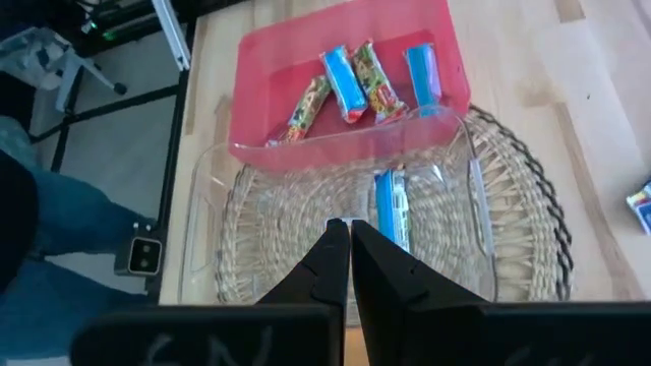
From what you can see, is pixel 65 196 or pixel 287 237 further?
pixel 65 196

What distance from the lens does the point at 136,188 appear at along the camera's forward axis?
5.436ft

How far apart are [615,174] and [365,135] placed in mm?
233

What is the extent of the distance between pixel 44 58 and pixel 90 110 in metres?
0.600

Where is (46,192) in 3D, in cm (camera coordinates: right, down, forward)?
(-55.9, 2.5, 66.1)

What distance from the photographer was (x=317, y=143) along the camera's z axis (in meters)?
0.337

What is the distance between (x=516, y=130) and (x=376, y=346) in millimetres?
340

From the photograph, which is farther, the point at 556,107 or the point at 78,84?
the point at 78,84

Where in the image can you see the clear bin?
(209, 219)

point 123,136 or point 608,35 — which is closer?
point 608,35

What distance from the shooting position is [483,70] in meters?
0.378

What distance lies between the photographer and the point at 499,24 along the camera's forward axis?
0.391 m

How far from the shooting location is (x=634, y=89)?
1.053 feet

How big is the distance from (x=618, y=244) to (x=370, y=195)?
224 millimetres

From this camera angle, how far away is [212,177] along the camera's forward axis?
1.493 ft

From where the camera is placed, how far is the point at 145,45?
204.2 centimetres

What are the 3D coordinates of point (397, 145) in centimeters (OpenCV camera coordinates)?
(7.9, -3.7, 35.3)

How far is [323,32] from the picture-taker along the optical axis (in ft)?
1.392
